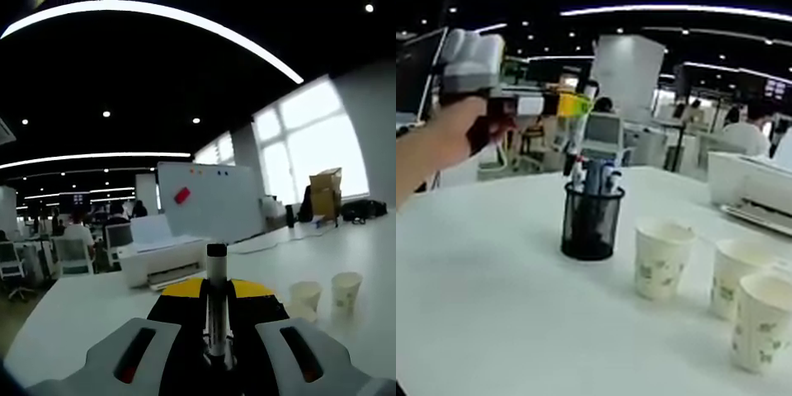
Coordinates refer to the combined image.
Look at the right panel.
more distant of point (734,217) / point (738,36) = point (738,36)
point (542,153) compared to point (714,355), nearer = point (714,355)
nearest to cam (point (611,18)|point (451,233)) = point (451,233)
